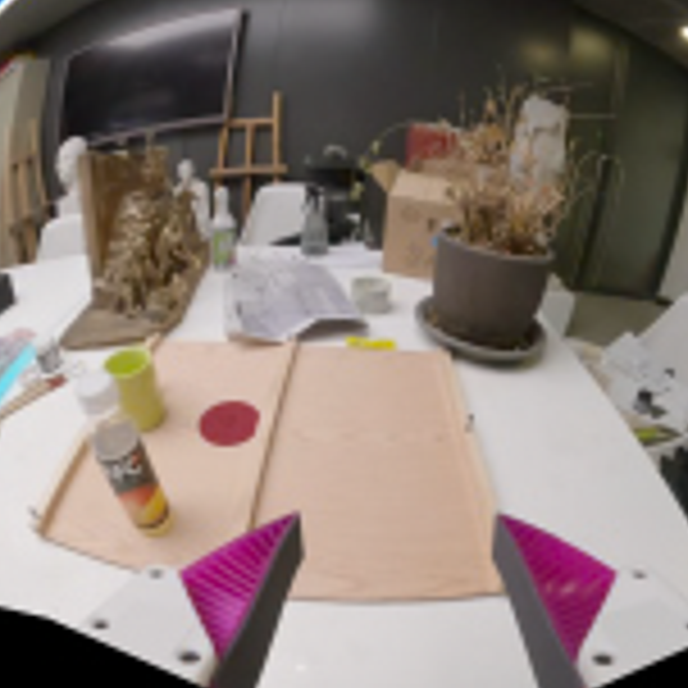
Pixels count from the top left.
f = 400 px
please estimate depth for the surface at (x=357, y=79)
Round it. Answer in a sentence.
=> The camera is 86in from the surface at (x=357, y=79).
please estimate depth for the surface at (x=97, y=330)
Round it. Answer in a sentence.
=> The camera is 28in from the surface at (x=97, y=330).
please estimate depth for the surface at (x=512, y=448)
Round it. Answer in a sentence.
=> The camera is 20in from the surface at (x=512, y=448).
